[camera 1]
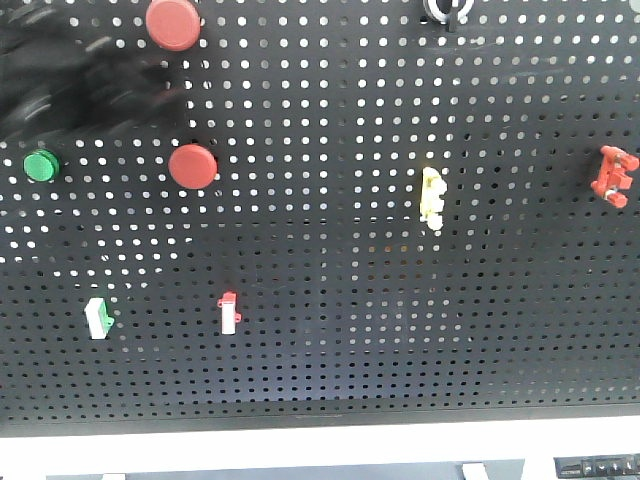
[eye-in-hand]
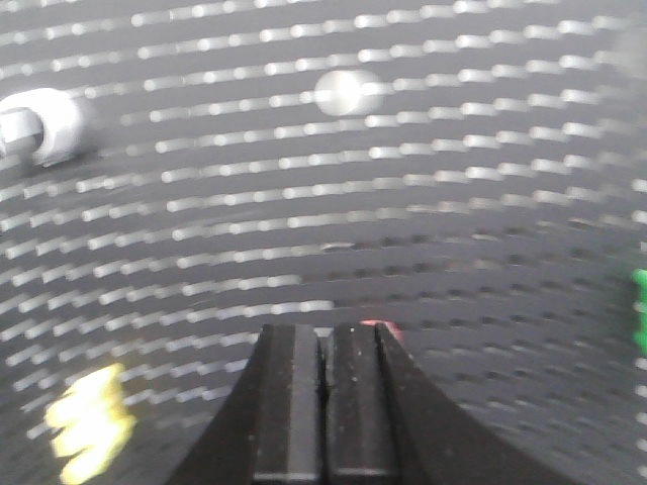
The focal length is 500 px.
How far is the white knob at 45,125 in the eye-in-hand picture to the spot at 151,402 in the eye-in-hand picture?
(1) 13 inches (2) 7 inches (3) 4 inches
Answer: (2) 7 inches
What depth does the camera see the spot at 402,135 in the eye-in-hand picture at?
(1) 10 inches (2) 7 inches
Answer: (1) 10 inches
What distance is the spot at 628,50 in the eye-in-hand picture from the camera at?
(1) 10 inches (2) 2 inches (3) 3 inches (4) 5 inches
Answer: (1) 10 inches
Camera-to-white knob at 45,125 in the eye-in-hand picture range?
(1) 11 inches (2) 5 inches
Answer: (1) 11 inches
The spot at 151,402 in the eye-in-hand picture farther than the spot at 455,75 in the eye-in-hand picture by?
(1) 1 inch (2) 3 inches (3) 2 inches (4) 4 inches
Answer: (3) 2 inches
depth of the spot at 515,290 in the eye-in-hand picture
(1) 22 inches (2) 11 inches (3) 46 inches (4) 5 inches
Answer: (2) 11 inches
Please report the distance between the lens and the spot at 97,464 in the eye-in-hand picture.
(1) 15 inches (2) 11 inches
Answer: (2) 11 inches
